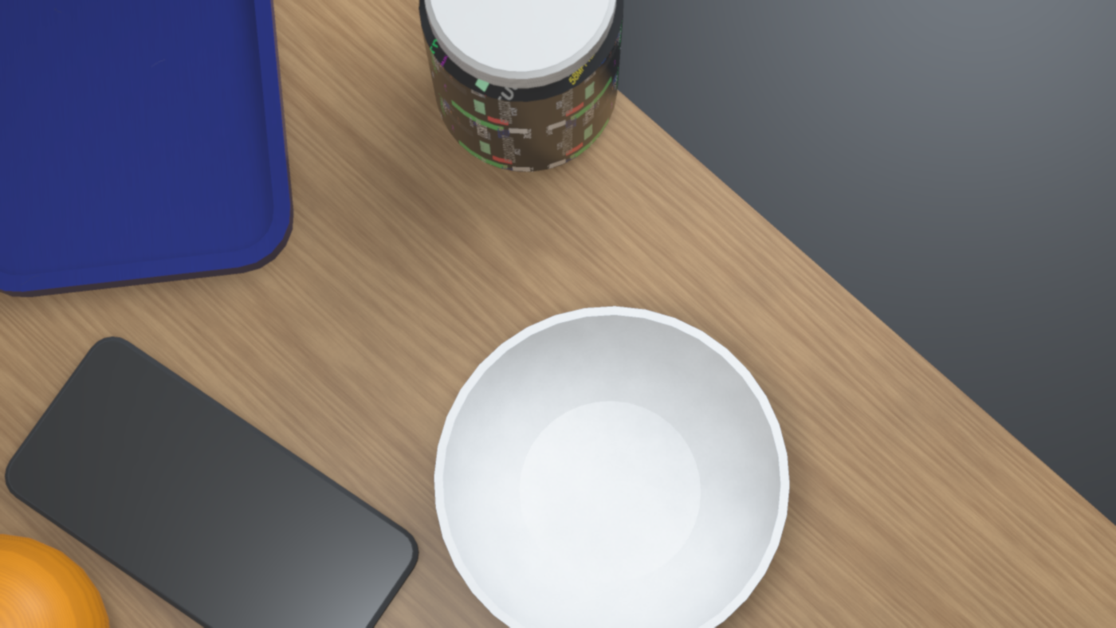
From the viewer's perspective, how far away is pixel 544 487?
86.3 cm

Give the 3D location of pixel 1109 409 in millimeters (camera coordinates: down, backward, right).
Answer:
(36, -872, 206)

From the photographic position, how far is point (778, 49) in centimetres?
89.8

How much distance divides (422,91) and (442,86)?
0.076 meters

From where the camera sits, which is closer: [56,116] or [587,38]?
[587,38]

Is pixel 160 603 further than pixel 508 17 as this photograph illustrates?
Yes

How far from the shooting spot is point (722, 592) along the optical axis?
832 mm

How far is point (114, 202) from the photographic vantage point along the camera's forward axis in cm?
88.4

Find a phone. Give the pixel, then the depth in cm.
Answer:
(204, 503), 85.8 cm

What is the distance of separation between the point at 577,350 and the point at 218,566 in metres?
0.153

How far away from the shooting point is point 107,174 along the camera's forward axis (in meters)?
0.886

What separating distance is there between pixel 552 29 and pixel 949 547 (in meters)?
0.249

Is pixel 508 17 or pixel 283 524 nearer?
pixel 508 17

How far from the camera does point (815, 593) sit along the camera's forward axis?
859 millimetres

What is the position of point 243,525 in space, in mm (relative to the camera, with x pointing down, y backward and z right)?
(78, -856, -115)

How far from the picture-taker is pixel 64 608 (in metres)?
0.800

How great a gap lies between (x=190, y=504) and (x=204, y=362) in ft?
0.180

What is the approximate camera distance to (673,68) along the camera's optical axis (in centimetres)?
89.7
